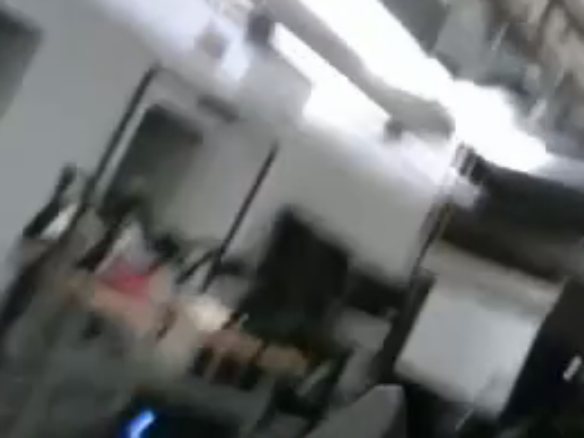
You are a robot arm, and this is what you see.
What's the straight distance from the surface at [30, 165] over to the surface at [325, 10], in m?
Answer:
about 2.16 meters
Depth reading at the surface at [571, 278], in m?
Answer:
about 4.83 meters
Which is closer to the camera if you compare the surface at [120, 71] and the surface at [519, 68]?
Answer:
the surface at [519, 68]
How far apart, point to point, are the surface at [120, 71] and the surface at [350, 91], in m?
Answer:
about 1.49 meters
